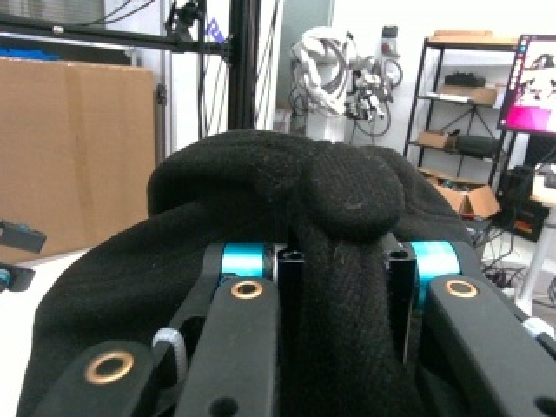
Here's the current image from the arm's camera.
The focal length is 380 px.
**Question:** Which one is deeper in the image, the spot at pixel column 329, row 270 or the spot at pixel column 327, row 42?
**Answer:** spot at pixel column 327, row 42

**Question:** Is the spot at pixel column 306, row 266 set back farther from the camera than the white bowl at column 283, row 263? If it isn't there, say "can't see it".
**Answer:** can't see it

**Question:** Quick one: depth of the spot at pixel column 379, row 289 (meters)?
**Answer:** 0.08

